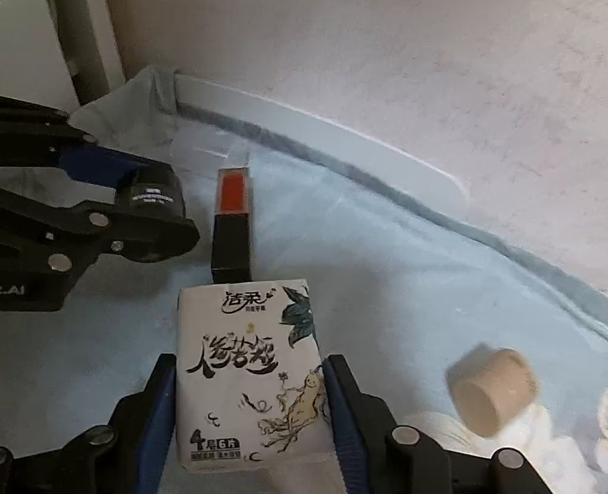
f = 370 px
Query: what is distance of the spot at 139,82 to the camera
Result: 0.266 metres
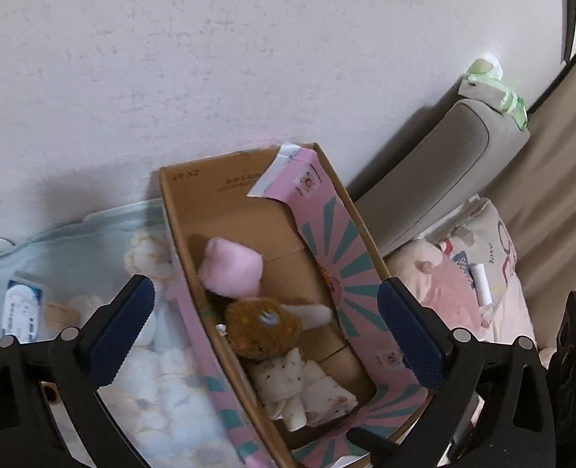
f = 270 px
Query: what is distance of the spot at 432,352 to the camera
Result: 0.072 metres
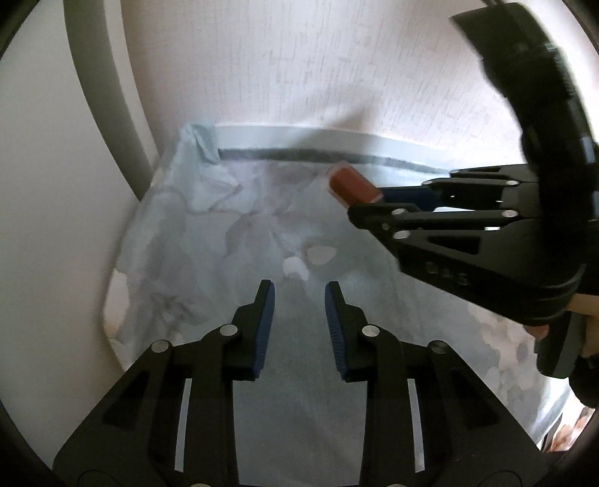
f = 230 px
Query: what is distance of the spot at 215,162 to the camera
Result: 0.234 metres
